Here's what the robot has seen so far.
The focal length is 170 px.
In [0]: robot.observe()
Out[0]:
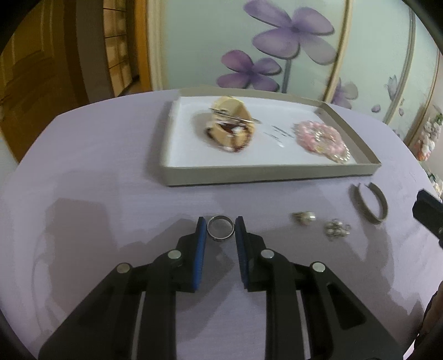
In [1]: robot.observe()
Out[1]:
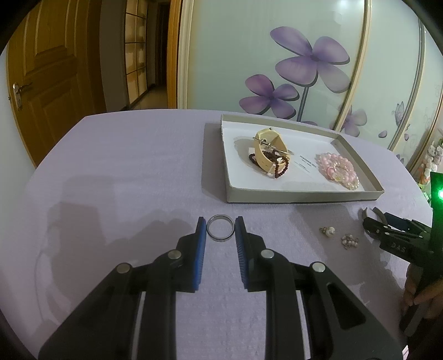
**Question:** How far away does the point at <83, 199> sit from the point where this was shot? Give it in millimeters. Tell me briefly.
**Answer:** 168 mm.

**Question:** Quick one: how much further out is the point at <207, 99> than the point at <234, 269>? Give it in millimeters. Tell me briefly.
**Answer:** About 530 mm.

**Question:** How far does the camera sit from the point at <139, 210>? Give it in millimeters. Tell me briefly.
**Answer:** Around 172 mm.

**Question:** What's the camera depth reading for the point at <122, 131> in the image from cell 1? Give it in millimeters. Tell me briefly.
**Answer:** Maybe 286 mm.

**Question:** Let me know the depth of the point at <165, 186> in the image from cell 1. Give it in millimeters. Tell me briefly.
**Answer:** Approximately 202 mm.

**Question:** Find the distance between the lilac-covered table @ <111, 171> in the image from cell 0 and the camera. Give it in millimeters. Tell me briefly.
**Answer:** It's about 163 mm away.

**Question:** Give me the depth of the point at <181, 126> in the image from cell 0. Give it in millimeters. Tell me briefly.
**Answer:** About 221 mm.

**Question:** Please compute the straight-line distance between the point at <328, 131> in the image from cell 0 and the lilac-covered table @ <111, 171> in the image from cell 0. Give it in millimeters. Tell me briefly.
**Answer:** They're about 311 mm apart.

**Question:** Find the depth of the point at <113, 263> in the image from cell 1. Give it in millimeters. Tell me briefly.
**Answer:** 124 mm.

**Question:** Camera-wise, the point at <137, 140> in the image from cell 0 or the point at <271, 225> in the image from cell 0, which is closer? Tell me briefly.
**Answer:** It's the point at <271, 225> in the image from cell 0.

